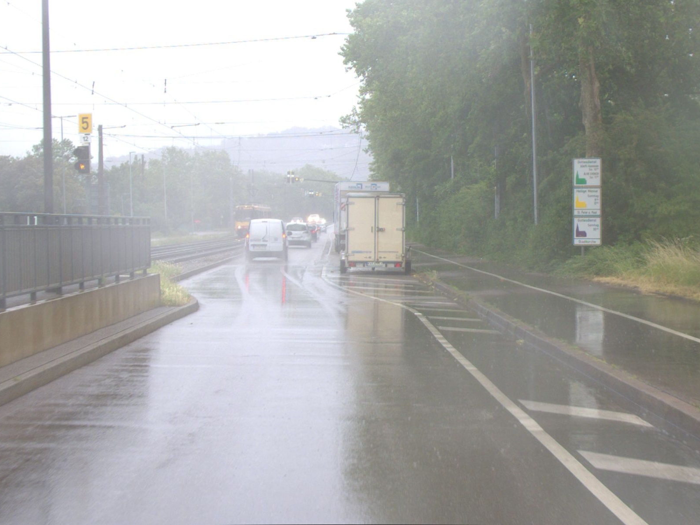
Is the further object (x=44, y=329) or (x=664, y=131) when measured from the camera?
(x=664, y=131)

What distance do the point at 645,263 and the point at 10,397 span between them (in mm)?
26137

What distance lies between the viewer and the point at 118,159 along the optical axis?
29.3 metres

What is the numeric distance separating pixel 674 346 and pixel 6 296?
26785 mm

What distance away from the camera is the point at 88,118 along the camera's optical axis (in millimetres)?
28996

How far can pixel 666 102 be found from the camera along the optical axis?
45332 mm

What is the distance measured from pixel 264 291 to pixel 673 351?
25.6 m

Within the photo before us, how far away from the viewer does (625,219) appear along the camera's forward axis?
3915 centimetres

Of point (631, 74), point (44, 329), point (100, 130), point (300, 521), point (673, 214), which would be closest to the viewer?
point (300, 521)

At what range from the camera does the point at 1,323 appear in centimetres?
1378

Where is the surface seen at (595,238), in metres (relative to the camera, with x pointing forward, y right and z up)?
(39.11, 6.40, 0.62)

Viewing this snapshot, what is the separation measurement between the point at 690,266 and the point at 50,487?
78.3ft

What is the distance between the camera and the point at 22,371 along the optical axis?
547 inches

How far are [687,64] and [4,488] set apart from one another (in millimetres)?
39326

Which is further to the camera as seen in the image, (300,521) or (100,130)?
(100,130)

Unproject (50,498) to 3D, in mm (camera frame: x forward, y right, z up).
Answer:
(8219, -1646, -1288)

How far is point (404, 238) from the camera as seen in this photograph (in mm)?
48053

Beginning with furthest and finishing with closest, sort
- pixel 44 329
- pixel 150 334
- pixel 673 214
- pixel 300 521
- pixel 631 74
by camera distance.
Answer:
pixel 631 74
pixel 673 214
pixel 150 334
pixel 44 329
pixel 300 521

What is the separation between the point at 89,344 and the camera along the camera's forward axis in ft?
56.0

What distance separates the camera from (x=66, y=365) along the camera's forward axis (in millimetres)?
14720

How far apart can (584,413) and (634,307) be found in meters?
3.07

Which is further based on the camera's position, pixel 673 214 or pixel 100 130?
pixel 673 214

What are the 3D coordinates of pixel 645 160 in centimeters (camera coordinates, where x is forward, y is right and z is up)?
(3964, 780, 267)
